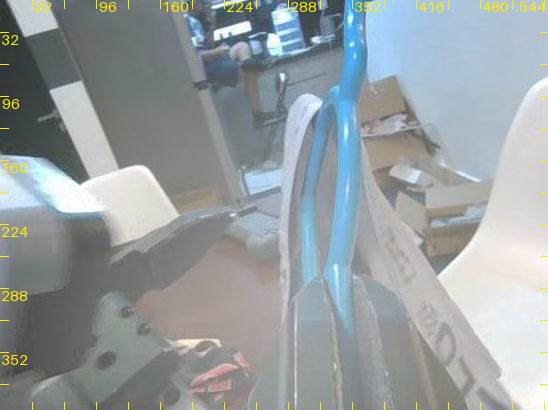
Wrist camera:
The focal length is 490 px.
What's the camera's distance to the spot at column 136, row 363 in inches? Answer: 6.4 inches
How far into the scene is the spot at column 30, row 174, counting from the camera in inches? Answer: 4.9 inches
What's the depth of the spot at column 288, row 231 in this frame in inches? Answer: 5.3 inches
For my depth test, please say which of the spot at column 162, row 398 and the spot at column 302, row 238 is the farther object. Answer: The spot at column 162, row 398
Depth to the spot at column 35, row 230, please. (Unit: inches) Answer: 4.1 inches
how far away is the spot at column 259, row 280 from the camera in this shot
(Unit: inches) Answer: 24.7 inches
